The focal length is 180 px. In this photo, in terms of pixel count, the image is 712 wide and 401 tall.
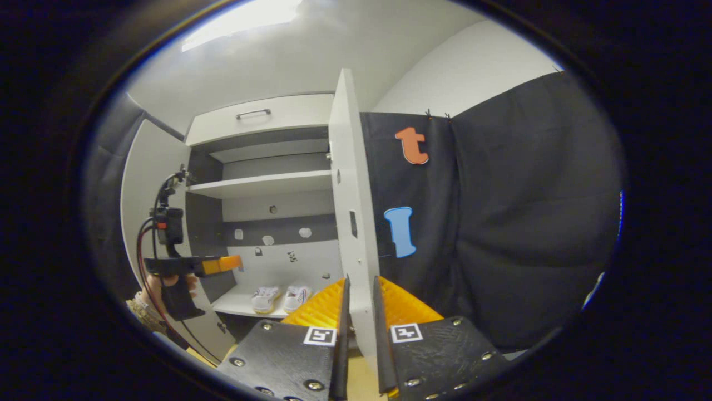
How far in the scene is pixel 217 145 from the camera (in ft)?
1.407

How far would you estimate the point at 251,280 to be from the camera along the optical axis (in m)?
0.608

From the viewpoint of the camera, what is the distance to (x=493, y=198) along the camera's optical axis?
2.306ft

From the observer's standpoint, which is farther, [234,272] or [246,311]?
[234,272]

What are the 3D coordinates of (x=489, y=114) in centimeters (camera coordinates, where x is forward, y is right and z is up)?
(67.8, 74.5, 57.8)

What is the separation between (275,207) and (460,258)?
1.014 meters

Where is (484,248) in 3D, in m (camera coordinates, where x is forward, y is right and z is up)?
(0.731, 0.656, -0.257)

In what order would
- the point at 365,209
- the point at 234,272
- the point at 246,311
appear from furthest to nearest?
the point at 234,272 > the point at 246,311 > the point at 365,209

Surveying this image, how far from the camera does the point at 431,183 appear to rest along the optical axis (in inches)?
37.13

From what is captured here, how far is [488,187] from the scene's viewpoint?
0.733 meters

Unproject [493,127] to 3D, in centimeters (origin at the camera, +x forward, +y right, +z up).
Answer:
(67.2, 73.5, 47.5)

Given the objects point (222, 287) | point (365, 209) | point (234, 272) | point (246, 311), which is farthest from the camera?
point (234, 272)

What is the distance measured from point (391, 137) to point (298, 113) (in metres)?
0.685

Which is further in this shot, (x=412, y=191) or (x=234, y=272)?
(x=412, y=191)

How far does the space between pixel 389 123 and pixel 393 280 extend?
42.53 inches

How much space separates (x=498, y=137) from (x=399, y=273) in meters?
1.008

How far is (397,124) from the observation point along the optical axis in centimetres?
102.6

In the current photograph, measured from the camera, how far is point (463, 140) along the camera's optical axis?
0.885 m

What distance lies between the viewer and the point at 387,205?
947mm

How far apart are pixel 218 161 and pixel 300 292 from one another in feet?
2.209

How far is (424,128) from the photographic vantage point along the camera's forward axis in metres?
1.019

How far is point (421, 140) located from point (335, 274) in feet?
3.180

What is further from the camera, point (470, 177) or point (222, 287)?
point (470, 177)
